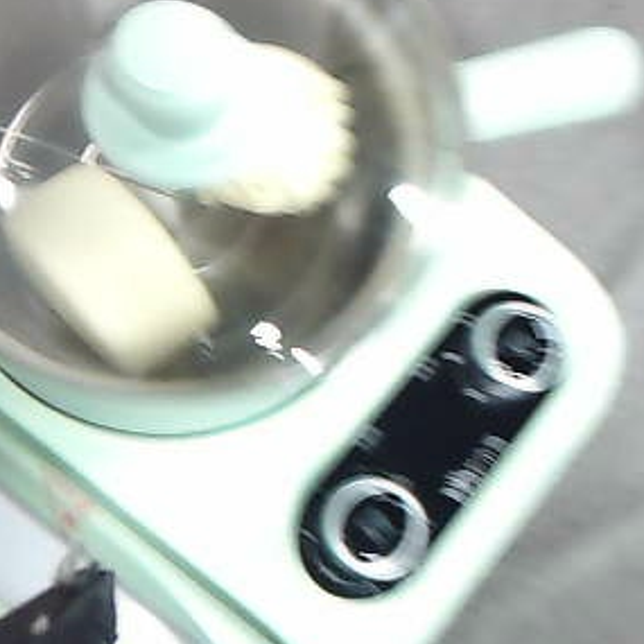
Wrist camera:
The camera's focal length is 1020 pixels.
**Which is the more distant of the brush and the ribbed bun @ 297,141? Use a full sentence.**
From the camera's viewpoint, the farther of the brush and the ribbed bun @ 297,141 is the ribbed bun.

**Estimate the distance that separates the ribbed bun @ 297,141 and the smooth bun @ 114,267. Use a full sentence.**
A straight line from the ribbed bun @ 297,141 to the smooth bun @ 114,267 would be 6.9 centimetres long.

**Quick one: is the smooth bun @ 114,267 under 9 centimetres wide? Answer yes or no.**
yes

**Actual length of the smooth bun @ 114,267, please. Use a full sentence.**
Measured end to end, the smooth bun @ 114,267 is approximately 6.4 centimetres.

